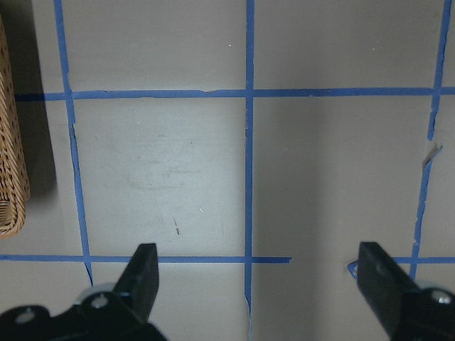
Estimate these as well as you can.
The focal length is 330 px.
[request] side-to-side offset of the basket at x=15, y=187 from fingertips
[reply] Estimate: 28.2cm left.
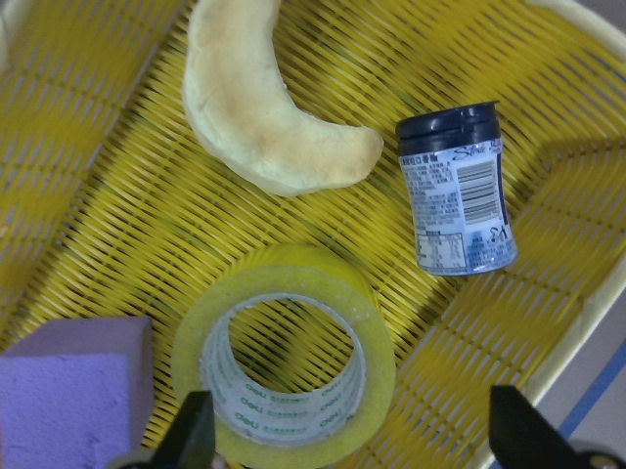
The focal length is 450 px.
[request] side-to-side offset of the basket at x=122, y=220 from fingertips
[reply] Estimate: 12.3cm left.
